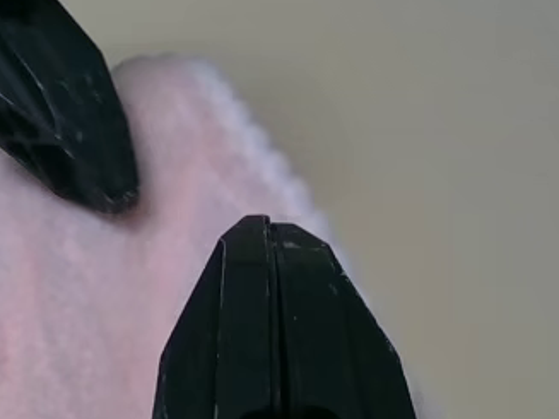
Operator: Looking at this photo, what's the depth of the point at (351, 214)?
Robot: 234 mm
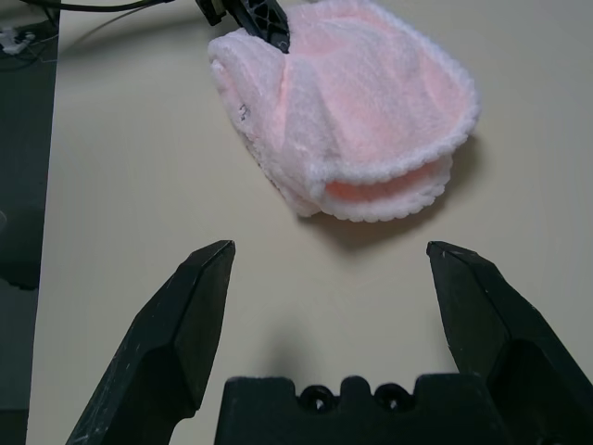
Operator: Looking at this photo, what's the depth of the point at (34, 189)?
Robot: 1268 mm
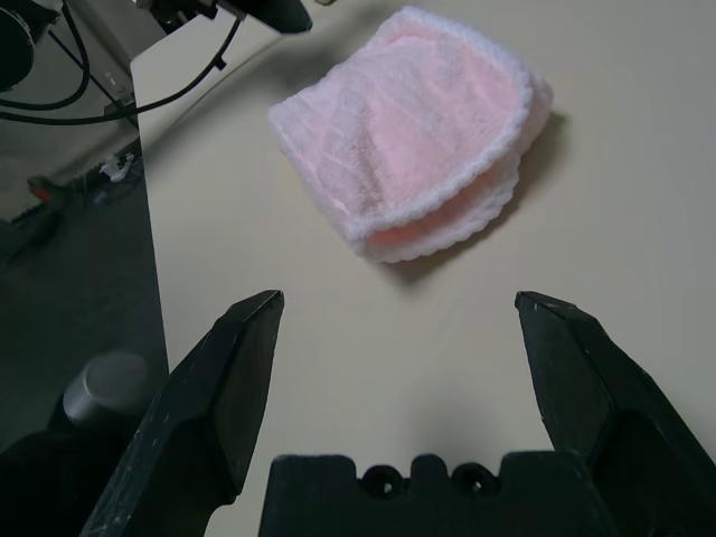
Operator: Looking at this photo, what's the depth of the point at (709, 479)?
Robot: 64 mm
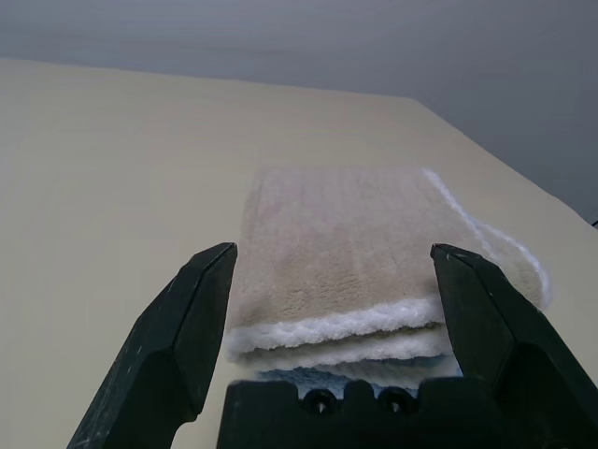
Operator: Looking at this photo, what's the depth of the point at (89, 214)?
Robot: 320 mm
